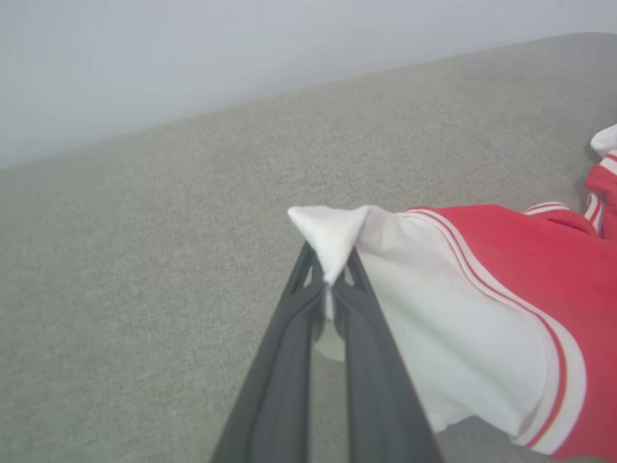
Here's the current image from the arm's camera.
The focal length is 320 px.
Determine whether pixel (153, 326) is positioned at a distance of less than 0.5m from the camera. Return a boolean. True
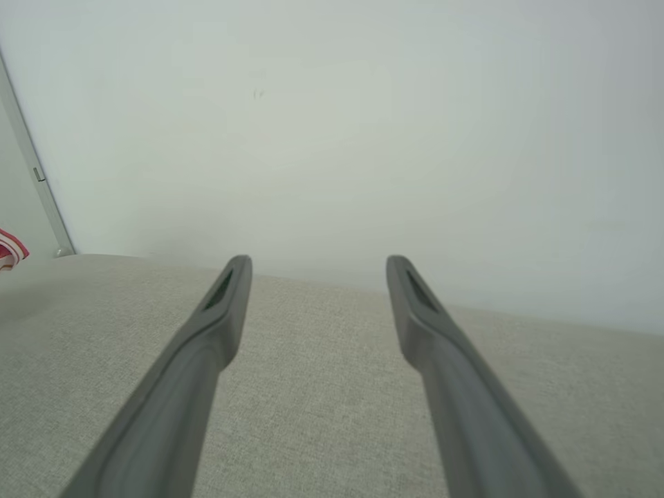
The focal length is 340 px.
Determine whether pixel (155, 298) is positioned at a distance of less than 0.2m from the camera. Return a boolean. False
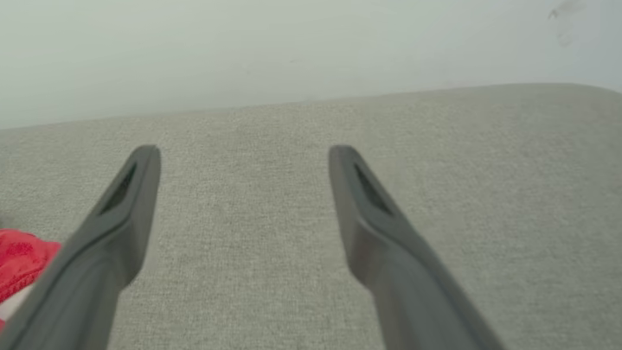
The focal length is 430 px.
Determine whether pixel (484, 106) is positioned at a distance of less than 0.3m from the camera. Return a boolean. False
